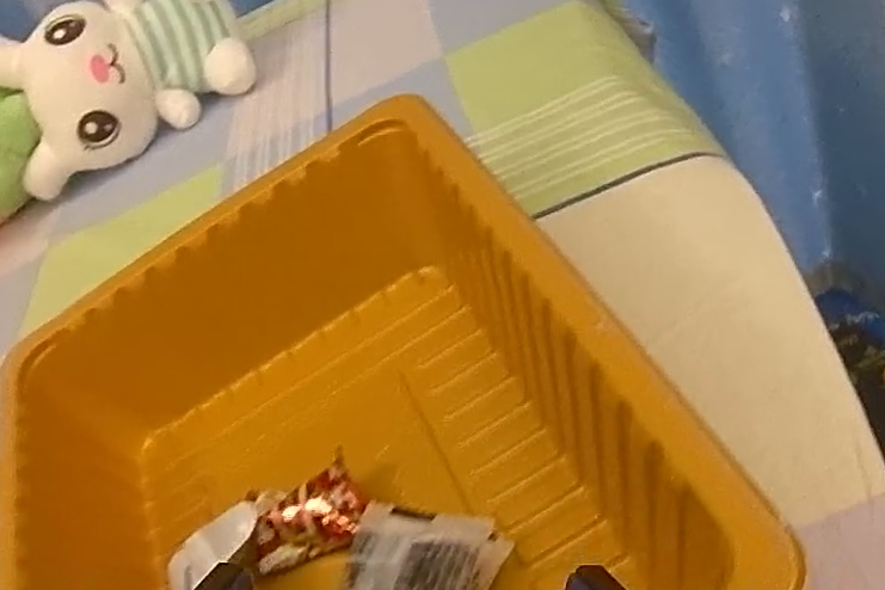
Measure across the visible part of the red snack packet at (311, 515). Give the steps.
Actual size ~ 4.2 cm
Opposite edges: (252, 542), (363, 492)
Size in the image = sqrt((363 - 252)**2 + (542 - 492)**2) = 122 px
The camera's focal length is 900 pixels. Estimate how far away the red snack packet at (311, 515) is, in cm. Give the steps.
Distance from the camera = focal length * actual size / size in the image = 900 * 4.2 / 122 = 31.0 cm
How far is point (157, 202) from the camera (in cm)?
53.7
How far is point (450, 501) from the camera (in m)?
0.30
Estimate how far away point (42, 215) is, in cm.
61.5
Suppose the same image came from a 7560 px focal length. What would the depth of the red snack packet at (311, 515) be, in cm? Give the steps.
Distance from the camera = focal length * actual size / size in the image = 7560 * 4.2 / 122 = 260.3 cm
